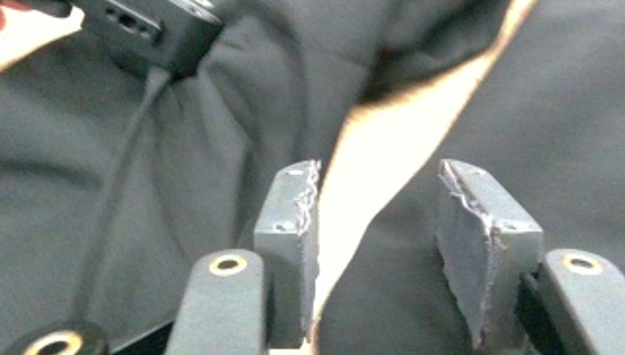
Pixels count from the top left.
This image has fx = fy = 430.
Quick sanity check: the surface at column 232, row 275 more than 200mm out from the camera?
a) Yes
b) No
b
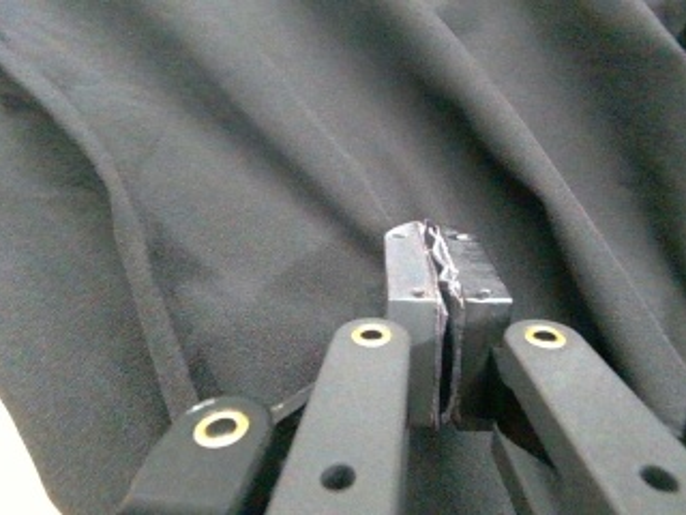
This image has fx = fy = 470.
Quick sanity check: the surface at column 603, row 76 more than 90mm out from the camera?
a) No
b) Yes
b
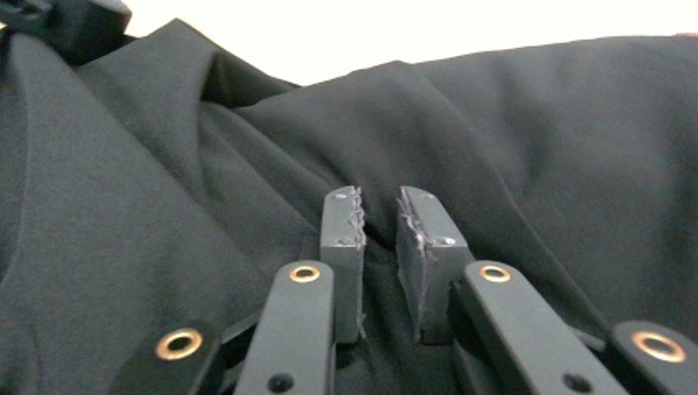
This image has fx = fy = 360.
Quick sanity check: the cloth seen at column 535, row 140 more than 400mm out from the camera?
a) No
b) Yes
a
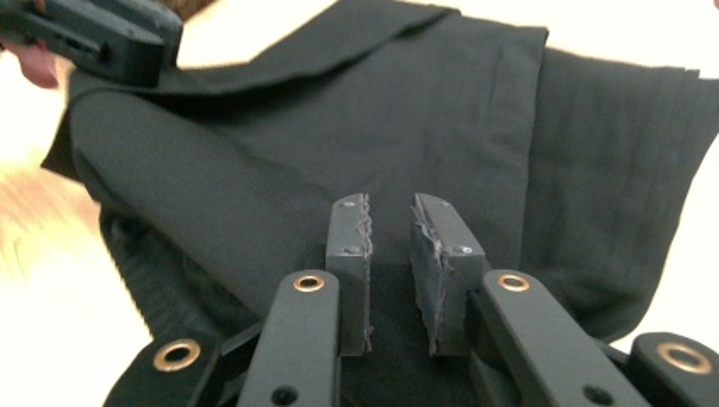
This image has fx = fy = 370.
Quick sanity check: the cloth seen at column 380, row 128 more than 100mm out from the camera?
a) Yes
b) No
a
